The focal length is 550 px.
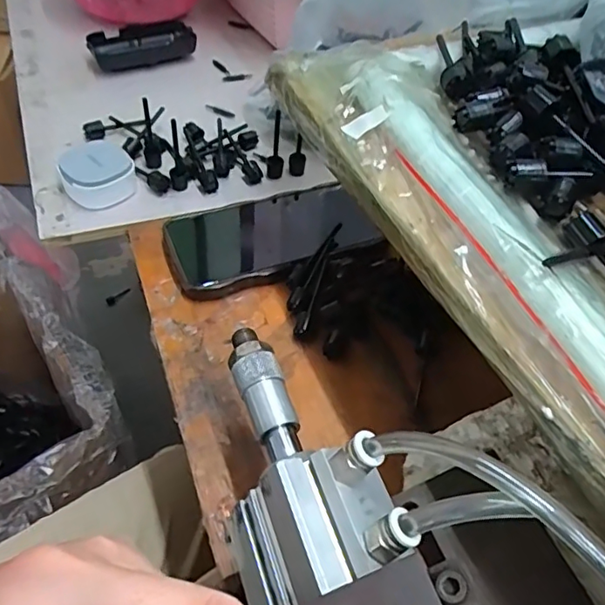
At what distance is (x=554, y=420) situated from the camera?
188 mm

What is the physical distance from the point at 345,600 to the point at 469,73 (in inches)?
10.25

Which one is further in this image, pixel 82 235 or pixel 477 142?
pixel 82 235

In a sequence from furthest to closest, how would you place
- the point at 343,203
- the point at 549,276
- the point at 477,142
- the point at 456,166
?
the point at 343,203 → the point at 477,142 → the point at 456,166 → the point at 549,276

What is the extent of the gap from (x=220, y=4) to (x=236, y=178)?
373mm

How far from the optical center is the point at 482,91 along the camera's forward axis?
282 mm

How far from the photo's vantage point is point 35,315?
0.688 metres

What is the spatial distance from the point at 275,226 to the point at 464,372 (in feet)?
0.914

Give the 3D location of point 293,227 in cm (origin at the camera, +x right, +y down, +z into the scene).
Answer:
(-0.9, -7.8, 56.6)

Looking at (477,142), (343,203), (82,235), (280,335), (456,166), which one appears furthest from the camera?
(343,203)

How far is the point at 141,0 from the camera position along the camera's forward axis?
1.886 feet

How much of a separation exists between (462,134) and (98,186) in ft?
0.929

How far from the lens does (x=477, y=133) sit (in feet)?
0.922

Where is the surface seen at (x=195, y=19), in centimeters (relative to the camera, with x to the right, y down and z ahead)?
(-14.0, -37.0, 71.7)

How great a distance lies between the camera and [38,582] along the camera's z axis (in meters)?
0.130

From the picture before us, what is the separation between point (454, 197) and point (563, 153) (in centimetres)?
5.3

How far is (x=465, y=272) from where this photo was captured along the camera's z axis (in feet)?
0.745

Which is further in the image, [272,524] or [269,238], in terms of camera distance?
[269,238]

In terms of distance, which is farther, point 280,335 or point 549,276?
point 280,335

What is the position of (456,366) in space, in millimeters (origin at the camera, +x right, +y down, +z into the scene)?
(99, 41, 352)

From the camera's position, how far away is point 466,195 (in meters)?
0.242

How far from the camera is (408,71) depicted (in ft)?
1.008

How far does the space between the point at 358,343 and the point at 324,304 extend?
3.5cm
